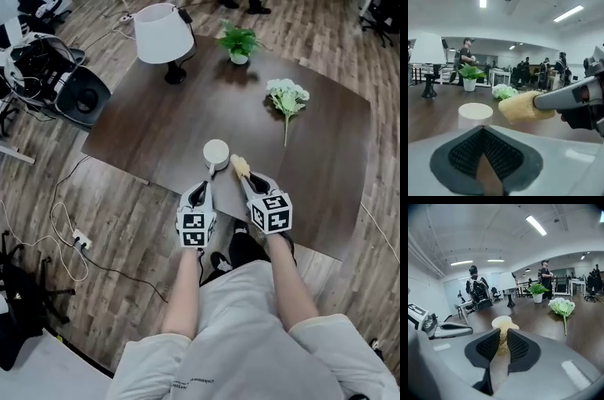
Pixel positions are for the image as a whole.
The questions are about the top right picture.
Pick the farther one: pixel (492, 17) or pixel (553, 5). Answer in a sentence. -> The more distant is pixel (492, 17).
Pixel (424, 118): less than 0.1 meters from camera? -> no
Give me the difference in range between pixel (513, 73) and pixel (484, 5), the first being farther. Answer in a sentence. -> The gap is 1.75 meters.
Estimate the distance that separates pixel (553, 5) and pixel (424, 118). Answer in a sentence. -> They're about 4.16 meters apart.
how far is it pixel (492, 17) to pixel (486, 113)
Tell me briefly. -> Estimated: 4.05 meters.
Determine whether pixel (513, 101) is positioned at a distance of less than 0.4 meters from the camera. -> yes
Quick check: how far is pixel (484, 5) from pixel (513, 101)? Tell me briefly. -> About 3.15 meters.
